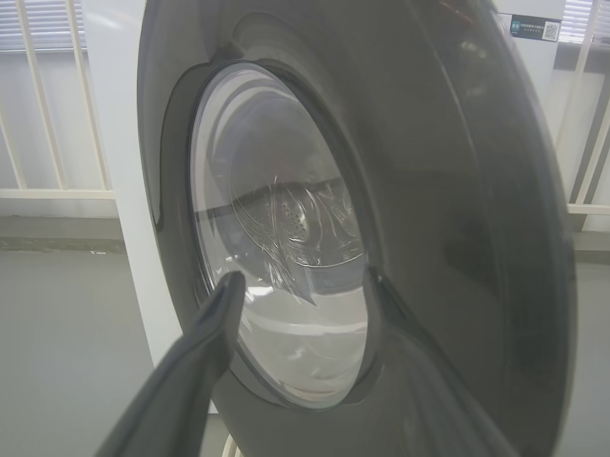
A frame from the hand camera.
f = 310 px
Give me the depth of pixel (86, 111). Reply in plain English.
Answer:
Close to 128.0cm.
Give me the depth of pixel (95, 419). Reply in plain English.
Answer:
Close to 60.9cm.
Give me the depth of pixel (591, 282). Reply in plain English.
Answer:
Close to 115.8cm.
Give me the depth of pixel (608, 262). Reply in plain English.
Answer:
Close to 128.8cm.
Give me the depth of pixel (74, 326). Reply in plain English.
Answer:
Close to 89.0cm.
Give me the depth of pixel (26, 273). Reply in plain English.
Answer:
Close to 117.7cm.
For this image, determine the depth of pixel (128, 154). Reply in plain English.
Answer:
It's about 43.1cm away.
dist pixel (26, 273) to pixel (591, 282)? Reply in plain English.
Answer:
Estimated: 220.0cm.
